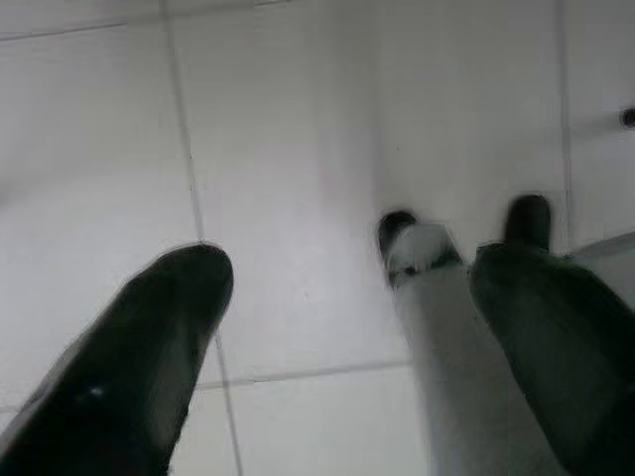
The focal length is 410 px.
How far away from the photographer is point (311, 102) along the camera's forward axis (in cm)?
58.4

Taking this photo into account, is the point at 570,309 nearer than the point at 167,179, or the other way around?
the point at 570,309

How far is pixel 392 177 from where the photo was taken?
601mm

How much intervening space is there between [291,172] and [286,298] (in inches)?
7.46

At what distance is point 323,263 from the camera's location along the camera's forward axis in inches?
23.80

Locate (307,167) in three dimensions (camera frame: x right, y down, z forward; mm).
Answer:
(-24, -105, 592)

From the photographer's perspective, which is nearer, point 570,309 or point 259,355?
point 570,309

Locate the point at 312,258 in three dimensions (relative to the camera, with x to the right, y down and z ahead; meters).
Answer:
(-0.017, 0.030, 0.603)

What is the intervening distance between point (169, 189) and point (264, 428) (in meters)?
0.402

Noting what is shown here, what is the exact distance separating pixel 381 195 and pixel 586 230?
1.081 feet

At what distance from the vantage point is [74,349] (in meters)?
0.066

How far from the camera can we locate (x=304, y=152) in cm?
59.0

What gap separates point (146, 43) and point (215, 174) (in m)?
0.207

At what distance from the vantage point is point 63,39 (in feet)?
1.821

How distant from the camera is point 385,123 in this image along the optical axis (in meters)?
0.594

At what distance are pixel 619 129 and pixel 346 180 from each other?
17.16 inches

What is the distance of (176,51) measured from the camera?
567 millimetres

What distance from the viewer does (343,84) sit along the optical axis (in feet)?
1.916

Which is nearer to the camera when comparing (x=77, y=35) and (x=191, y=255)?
(x=191, y=255)

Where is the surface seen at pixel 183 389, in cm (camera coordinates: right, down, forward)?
(-2.6, 2.8, 7.4)

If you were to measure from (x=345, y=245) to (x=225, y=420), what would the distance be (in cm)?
34.1
